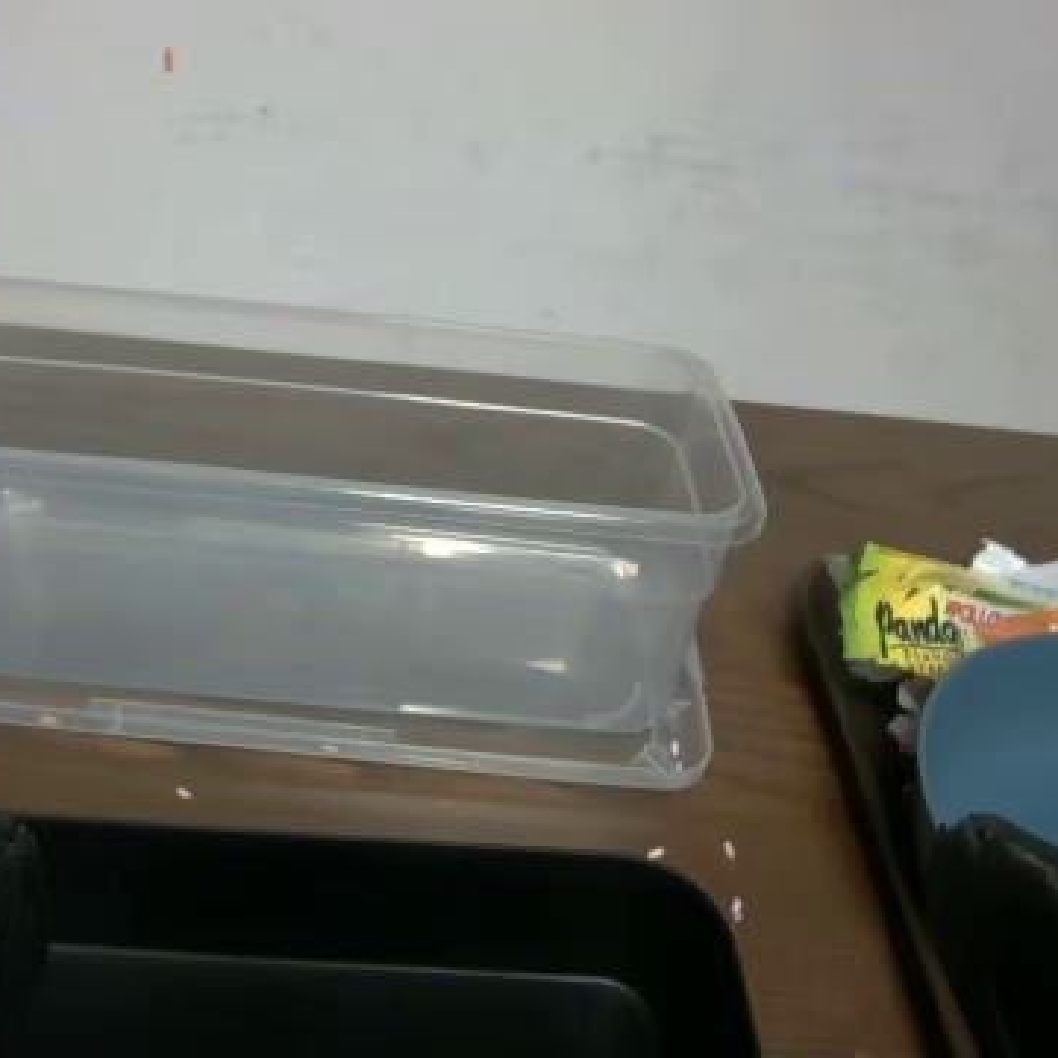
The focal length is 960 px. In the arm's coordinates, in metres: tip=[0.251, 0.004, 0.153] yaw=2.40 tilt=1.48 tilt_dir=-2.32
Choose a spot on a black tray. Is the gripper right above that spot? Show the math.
Black tray: pixel (248, 941)
Spot straight below the gripper: below the image
Gap right in the image ≈ -0.045 m
Gap up in the image ≈ 0.095 m
Image right, in the arm's axes = (cos(yaw), sin(yaw)) = (cos(2.40), sin(2.40)) = (-0.737, 0.675)
Image up, in the arm's axes = (-sin(yaw), cos(yaw)) = (-0.675, -0.737)
Move = gap right × image right + gap up × image up = -0.045 × (-0.737, 0.675) + 0.095 × (-0.675, -0.737) = (-0.031, -0.100) m
New position = tip + move = (0.251, 0.004) + (-0.031, -0.100) = (0.220, -0.096) m
Length of the move = √((-0.031)² + (-0.100)²) = 0.105 m
Lined up (within 0.02 m)? 0.105 ≥ 0.02, so no
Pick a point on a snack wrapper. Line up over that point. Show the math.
Snack wrapper: pixel (927, 606)
Spot straight below the gripper: below the image
Gap right in the image ≈ 0.177 m
Gap up in the image ≈ 0.220 m
Image right, in the arm's axes = (cos(yaw), sin(yaw)) = (cos(2.40), sin(2.40)) = (-0.737, 0.675)
Image up, in the arm's axes = (-sin(yaw), cos(yaw)) = (-0.675, -0.737)
Move = gap right × image right + gap up × image up = 0.177 × (-0.737, 0.675) + 0.220 × (-0.675, -0.737) = (-0.279, -0.043) m
New position = tip + move = (0.251, 0.004) + (-0.279, -0.043) = (-0.028, -0.039) m
Length of the move = √((-0.279)² + (-0.043)²) = 0.282 m
Already lined up (within 0.02 m)? 0.282 ≥ 0.02, so no
